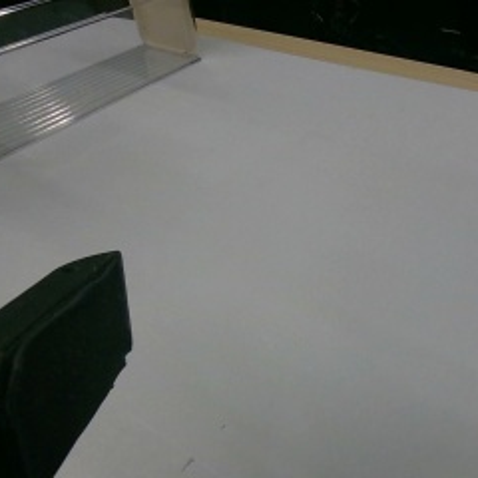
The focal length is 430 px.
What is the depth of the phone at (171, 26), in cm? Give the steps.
Physical size ≈ 5.9 cm
Edge pixels: (138, 26), (196, 26)
Size in pixels = 196 - 138 = 58 px
Distance = focal length × physical size / size in pixels = 430 × 5.9 / 58 = 43.7 cm
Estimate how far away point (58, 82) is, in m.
0.39
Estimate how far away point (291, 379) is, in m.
0.20
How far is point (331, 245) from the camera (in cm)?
25.9
